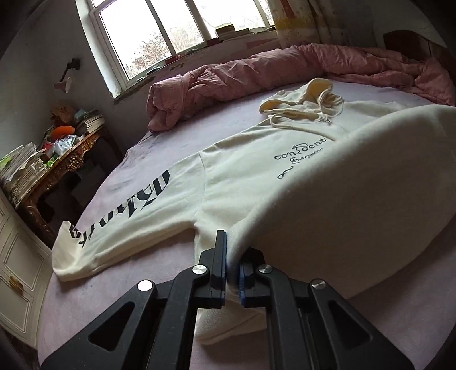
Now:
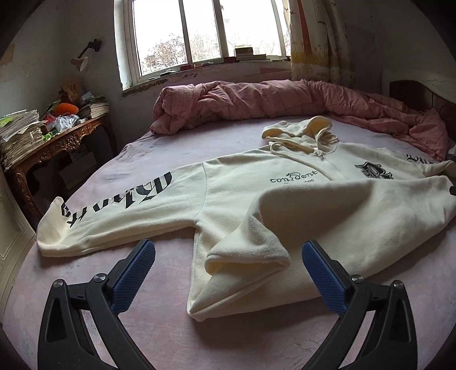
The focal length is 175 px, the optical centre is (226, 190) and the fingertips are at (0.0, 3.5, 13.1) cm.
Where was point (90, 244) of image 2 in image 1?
[98, 262]
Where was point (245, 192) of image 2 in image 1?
[246, 177]
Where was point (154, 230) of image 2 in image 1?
[156, 238]
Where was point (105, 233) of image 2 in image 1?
[110, 249]
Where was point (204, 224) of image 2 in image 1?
[202, 224]
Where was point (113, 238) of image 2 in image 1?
[118, 252]
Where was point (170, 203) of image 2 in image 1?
[169, 204]
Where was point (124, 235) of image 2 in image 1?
[127, 247]
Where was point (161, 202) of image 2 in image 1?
[160, 205]
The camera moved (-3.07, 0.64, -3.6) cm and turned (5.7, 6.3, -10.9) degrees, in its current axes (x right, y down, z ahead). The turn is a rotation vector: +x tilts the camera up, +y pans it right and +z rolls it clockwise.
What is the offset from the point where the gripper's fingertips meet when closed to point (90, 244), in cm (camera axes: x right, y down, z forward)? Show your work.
Match in image 1: (98, 262)
Lens distortion: too large to triangulate
Depth by eye ≈ 22.0 cm
Right of the camera ≈ -23.1 cm
Down from the camera ≈ 9.2 cm
From the fingertips = (right, down, depth) - fingertips = (-23.1, 9.2, 22.0) - (0.0, 3.5, 13.1) = (-23.1, 5.7, 8.9) cm
Would closing now pinch that exact spot? no
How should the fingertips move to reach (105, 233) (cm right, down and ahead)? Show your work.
Match in image 1: (110, 249)
Lens distortion: too large to triangulate
Depth by eye ≈ 22.8 cm
Right of the camera ≈ -19.8 cm
Down from the camera ≈ 7.1 cm
From the fingertips = (right, down, depth) - fingertips = (-19.8, 7.1, 22.8) - (0.0, 3.5, 13.1) = (-19.8, 3.6, 9.7) cm
Would closing now pinch that exact spot? no
